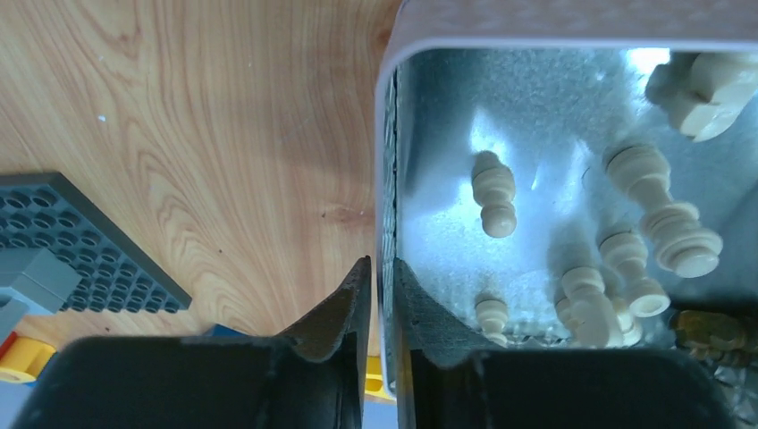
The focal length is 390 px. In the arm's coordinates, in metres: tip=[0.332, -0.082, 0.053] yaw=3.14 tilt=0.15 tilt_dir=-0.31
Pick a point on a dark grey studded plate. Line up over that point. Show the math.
Dark grey studded plate: pixel (51, 219)
Spot straight below the gripper: (390, 217)
Offset right in the image ~ -0.185 m
Offset up in the image ~ -0.035 m
Image right, in the arm's axes = (cos(yaw), sin(yaw)) = (cos(3.14), sin(3.14)) = (-1.000, 0.002)
Image up, in the arm's axes = (-sin(yaw), cos(yaw)) = (-0.002, -1.000)
Move = offset right * image right + offset up * image up = -0.185 * (-1.000, 0.002) + (-0.035) * (-0.002, -1.000) = (0.185, 0.035) m
Goal = tip + move = (0.332, -0.082) + (0.185, 0.035) = (0.517, -0.047) m
Distance to move = sqrt(0.185**2 + 0.035**2) = 0.188 m
Lined up to begin with (within 0.02 m)? 0.188 >= 0.02, so no
